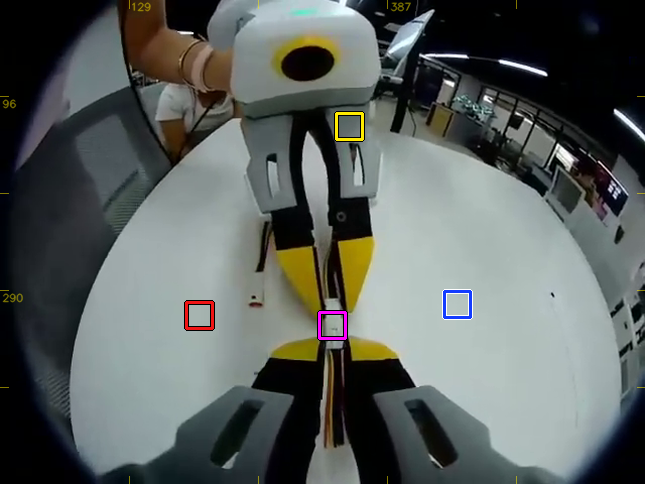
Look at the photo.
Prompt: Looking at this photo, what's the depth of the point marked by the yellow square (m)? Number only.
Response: 0.110

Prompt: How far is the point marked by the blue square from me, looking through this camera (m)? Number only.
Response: 0.163

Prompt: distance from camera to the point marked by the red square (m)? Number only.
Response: 0.125

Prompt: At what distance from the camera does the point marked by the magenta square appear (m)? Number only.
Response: 0.123

